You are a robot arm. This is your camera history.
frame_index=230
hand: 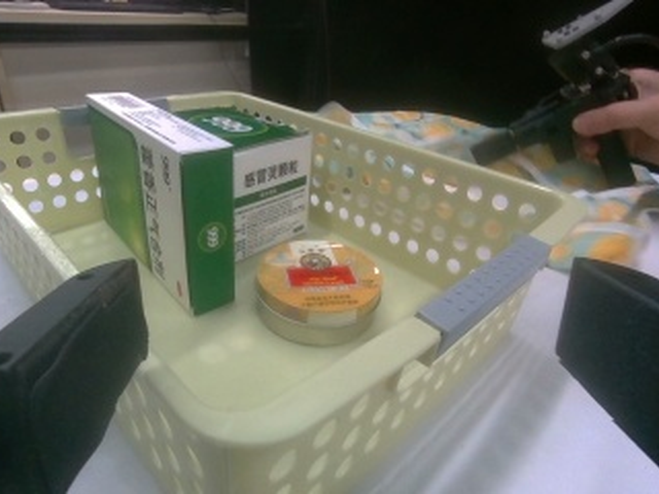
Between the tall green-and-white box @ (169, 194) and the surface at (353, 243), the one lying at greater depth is the surface at (353, 243).
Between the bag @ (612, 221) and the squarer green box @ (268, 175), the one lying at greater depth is the bag.
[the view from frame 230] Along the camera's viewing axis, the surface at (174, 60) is 1.532 m out.
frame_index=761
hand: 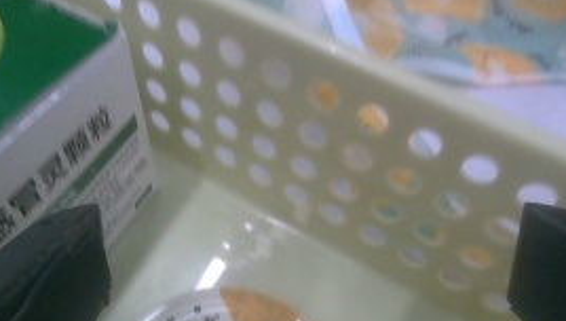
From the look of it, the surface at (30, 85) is 0.105 m from the camera.
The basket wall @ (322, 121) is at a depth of 0.133 m.
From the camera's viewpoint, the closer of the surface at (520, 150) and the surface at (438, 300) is the surface at (520, 150).
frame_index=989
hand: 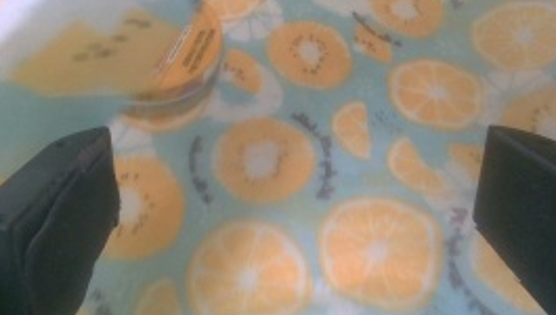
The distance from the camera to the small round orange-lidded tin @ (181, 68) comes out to 0.204 m.
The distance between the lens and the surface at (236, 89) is 0.228 m.
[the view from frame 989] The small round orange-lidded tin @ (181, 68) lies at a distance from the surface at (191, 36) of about 0.019 m.
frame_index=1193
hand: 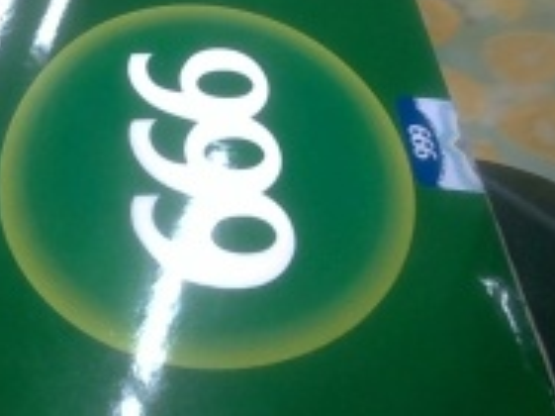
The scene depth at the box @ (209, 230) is 0.074 m.
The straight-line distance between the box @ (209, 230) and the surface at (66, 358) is 0.021 m.
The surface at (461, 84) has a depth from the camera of 0.375 m.
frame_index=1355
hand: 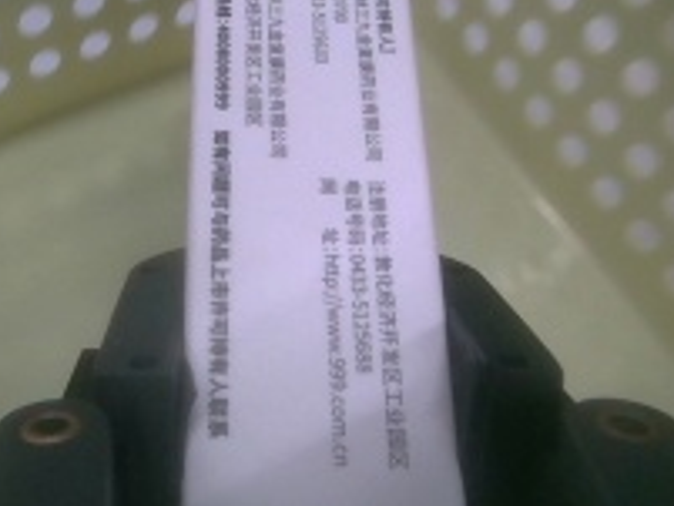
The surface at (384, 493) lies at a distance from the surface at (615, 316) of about 0.165 m.
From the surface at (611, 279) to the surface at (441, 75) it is 0.082 m.
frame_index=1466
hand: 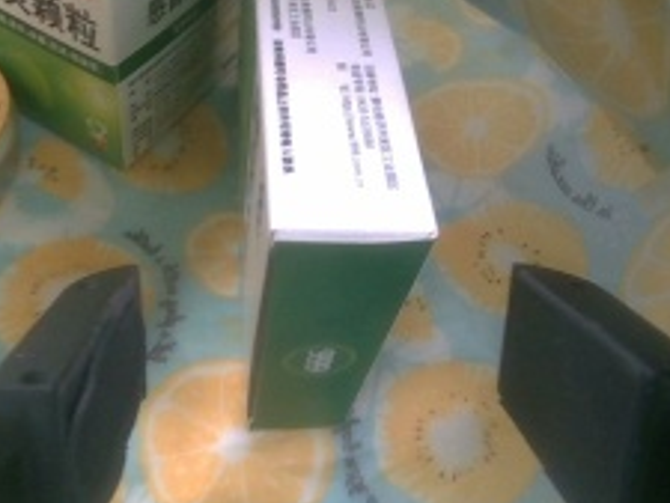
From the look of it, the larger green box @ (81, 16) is 0.172 m from the camera.
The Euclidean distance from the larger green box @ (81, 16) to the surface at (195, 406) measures 0.112 m.
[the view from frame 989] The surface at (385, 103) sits 0.231 m from the camera.
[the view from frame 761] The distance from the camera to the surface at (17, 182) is 0.105 m.
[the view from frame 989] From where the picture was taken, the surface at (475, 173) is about 0.209 m away.
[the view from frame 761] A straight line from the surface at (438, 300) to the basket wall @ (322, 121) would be 0.080 m long.
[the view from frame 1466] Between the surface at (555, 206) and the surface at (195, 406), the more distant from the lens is the surface at (555, 206).
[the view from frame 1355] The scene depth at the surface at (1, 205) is 0.192 m.
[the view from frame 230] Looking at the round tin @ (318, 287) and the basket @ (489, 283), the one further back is the round tin.
